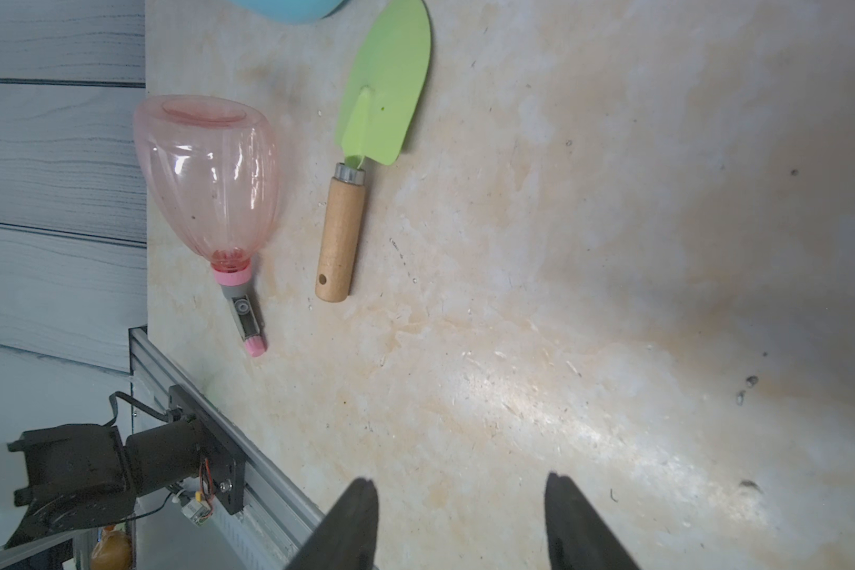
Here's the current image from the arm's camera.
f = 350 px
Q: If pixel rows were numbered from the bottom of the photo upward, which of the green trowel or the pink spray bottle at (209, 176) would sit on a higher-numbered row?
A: the green trowel
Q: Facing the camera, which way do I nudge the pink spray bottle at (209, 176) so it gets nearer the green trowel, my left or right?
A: left
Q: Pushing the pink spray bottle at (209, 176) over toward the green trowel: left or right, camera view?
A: right
